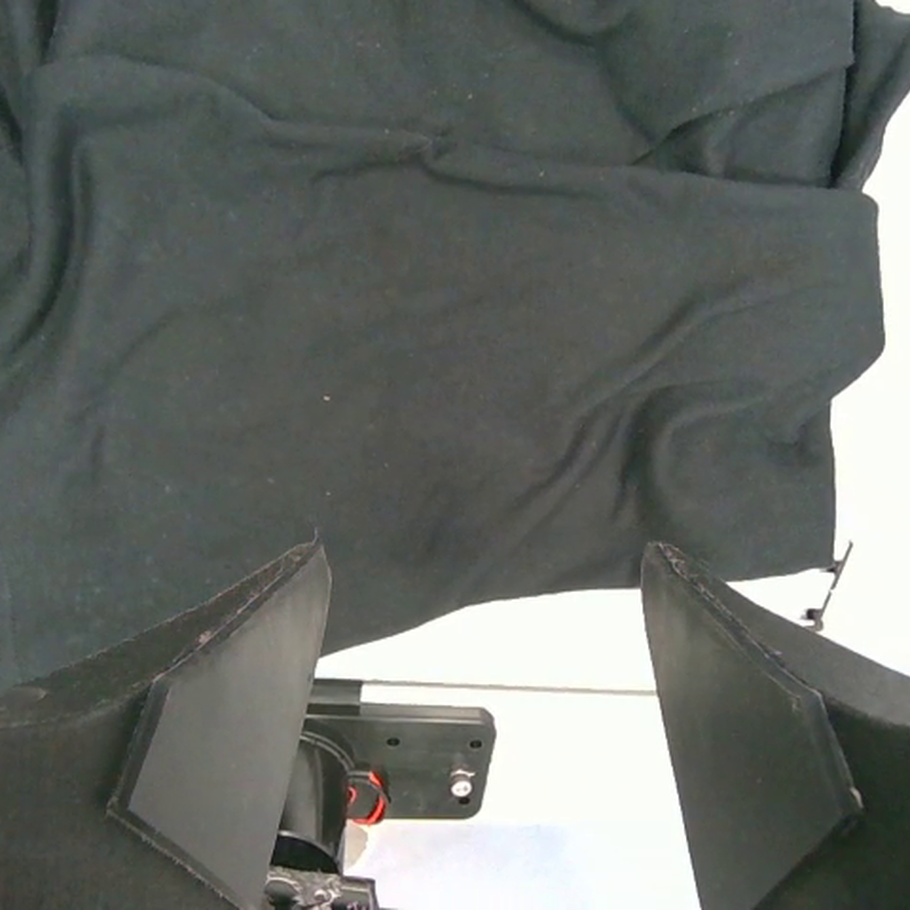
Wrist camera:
1. What lateral offset do the fingertips have to make up to be aligned with the black cloth seen at column 395, row 323?
3.2 cm to the left
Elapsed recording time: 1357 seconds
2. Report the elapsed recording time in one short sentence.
The elapsed recording time is 1357 seconds.
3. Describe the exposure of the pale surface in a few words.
Very bright, mostly overexposed
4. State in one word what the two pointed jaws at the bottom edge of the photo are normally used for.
Gripping
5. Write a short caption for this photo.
Robot gripper above crumpled dark fabric
6. How far must I push the gripper forward so the fingertips line up with the black cloth seen at column 395, row 323?
About 12.1 cm
